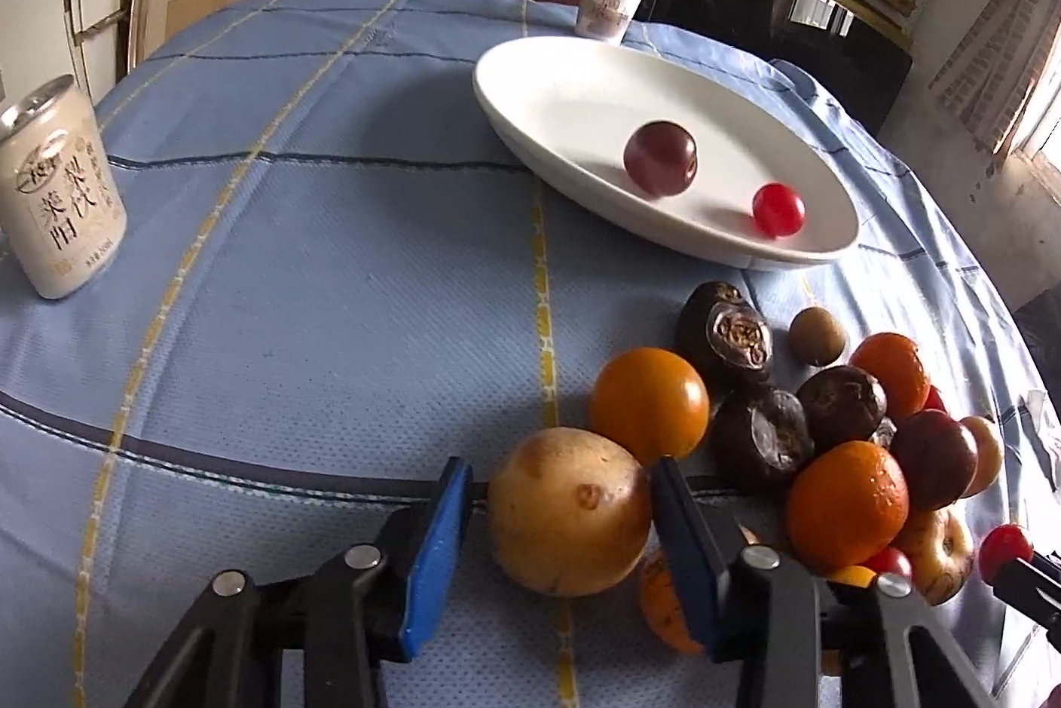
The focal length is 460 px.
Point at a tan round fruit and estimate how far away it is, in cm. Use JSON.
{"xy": [568, 499], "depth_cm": 10.4}
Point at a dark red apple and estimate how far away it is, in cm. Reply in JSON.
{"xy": [933, 449], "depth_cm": 12.7}
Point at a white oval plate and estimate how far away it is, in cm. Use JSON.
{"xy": [564, 101], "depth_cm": 28.3}
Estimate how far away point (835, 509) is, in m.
0.12
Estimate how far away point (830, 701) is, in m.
0.11
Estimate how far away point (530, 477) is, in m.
0.11
